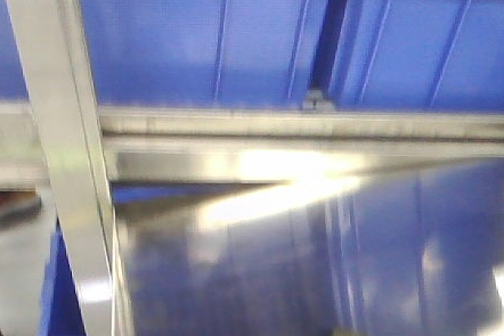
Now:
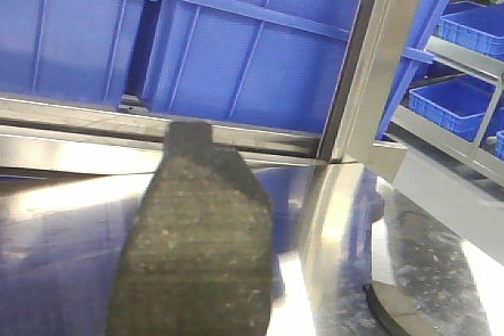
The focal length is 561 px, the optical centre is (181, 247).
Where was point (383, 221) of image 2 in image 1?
out of view
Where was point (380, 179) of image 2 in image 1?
out of view
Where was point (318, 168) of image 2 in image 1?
out of view
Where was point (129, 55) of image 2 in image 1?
[313, 51]
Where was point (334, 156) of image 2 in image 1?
out of view
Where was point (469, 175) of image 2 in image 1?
out of view
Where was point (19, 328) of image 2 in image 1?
out of view
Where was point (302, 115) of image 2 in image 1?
out of view
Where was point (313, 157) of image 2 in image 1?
out of view
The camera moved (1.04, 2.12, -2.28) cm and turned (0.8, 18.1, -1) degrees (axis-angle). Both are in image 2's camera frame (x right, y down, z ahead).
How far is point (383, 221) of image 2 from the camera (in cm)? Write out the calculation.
In image 1: out of view, so can't triangulate
Depth ≈ 70.2 cm
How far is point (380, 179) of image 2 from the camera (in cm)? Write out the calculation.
In image 1: out of view, so can't triangulate
Depth ≈ 80.7 cm
